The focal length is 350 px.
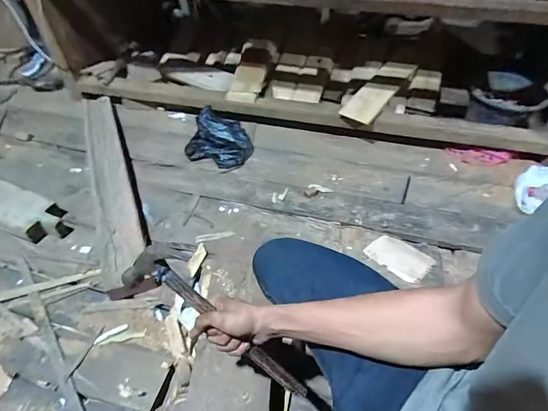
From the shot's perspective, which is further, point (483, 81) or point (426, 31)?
point (426, 31)

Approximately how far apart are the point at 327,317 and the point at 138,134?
107.0cm

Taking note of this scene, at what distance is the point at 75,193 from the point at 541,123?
1.442 metres

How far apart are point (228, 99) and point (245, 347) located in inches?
38.00

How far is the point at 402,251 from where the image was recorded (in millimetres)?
926

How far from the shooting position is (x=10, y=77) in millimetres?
1555

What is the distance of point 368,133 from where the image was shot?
47.71 inches

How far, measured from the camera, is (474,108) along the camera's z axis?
1.176 m

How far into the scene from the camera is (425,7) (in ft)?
3.038

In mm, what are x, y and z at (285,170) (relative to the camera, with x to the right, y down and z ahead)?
(37, -114, 1170)

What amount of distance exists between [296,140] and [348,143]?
18.3cm

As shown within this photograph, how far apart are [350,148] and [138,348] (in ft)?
2.907

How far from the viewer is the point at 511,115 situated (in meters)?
1.122

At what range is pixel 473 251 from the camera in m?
0.932

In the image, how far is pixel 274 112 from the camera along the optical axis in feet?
4.160

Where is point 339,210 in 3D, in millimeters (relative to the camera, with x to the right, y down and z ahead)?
(191, 15, 1027)

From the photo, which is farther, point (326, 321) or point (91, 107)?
point (91, 107)

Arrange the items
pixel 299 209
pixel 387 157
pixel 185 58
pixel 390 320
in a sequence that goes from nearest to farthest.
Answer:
pixel 390 320, pixel 299 209, pixel 387 157, pixel 185 58

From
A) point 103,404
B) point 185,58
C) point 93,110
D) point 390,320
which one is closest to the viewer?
point 390,320

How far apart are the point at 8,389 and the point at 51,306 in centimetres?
17.6

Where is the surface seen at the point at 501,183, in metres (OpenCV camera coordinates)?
(0.701, -0.067, 1.092)

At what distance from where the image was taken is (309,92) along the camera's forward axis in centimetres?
134.7

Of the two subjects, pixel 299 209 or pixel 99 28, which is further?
pixel 99 28
